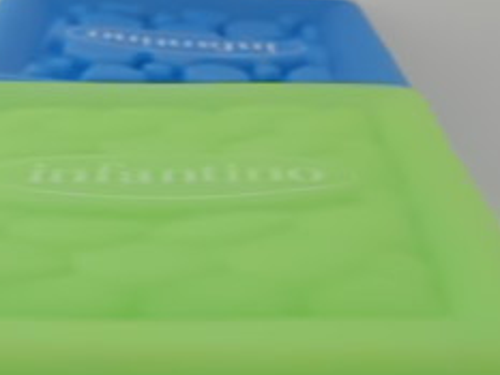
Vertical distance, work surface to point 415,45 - 0.000 m
